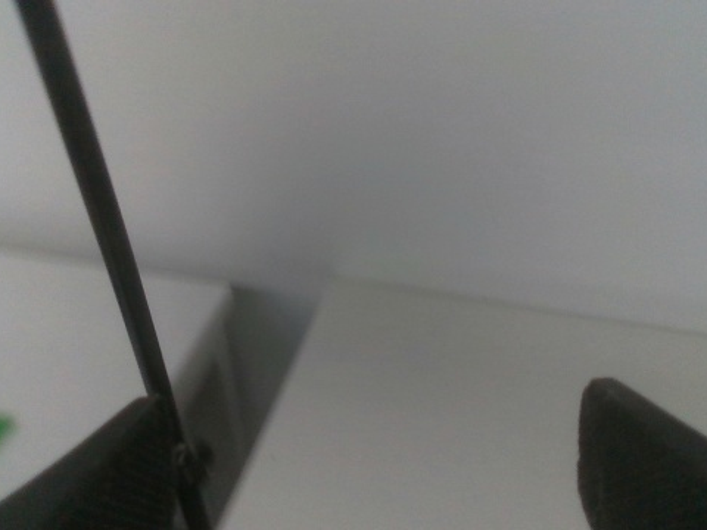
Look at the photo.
How far away does the point at <28, 380> sit from the point where this was shot, in cm? Answer: around 58.8 cm
Give me the range from the camera to the point at <495, 252>. Report lengths in cm. Answer: around 63.2 cm
The point at <445, 315> is how far from the camera, in cm? Answer: around 65.3 cm
What's the camera-distance offset of the point at <164, 267> beyond the point at <697, 99>, in cm? Answer: around 22.8 cm
between the point at <196, 215> and the point at <635, 69> which is further from camera Answer: the point at <196, 215>
Now find how far the point at <697, 99> is from the point at <196, 215>. Report lengths in cm. Answer: around 46.4 cm
